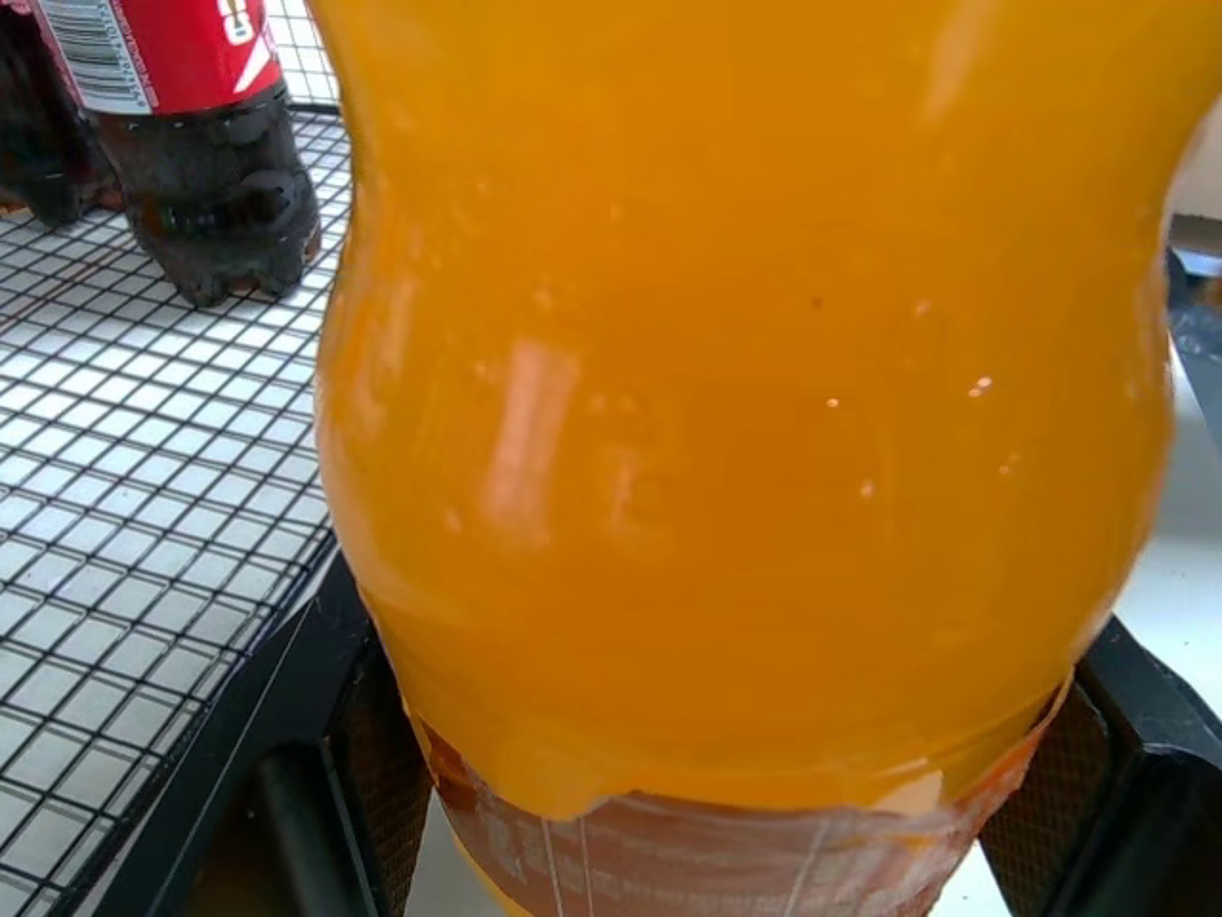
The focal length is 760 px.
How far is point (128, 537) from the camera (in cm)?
19.5
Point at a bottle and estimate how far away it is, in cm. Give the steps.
Position in the image: (176, 81)
Opposite edges: (111, 160), (288, 111)
Span in the image = √((288 - 111)² + (160 - 111)²) = 184 px
Physical span ≈ 5.5 cm
Distance from the camera = focal length · physical span / span in the image = 760 · 5.5 / 184 = 22.7 cm
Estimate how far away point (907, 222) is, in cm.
4.5
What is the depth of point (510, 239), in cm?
4.8
